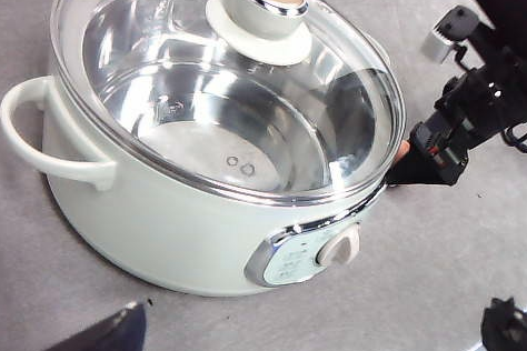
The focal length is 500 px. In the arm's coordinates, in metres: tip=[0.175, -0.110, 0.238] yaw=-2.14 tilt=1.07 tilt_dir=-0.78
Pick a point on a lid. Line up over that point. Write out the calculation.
Lid: at (232, 82)
Spot straight below the gripper: below the picture
Error right in the picture ≈ -0.013 m
Error up in the picture ≈ 0.311 m
Picture right, in the arm's axes = (cos(yaw), sin(yaw)) = (cos(-2.14), sin(-2.14)) = (-0.539, -0.842)
Picture up, in the arm's axes = (-sin(yaw), cos(yaw)) = (0.842, -0.539)
Move = error right · picture right + error up · picture up = -0.013 · (-0.539, -0.842) + 0.311 · (0.842, -0.539) = (0.269, -0.157) m
Goal = tip + move = (0.175, -0.110) + (0.269, -0.157) = (0.444, -0.267) m
Distance to move = √(0.269² + (-0.157)²) = 0.311 m
Lined up before the move (within 0.02 m)? 0.311 ≥ 0.02, so no
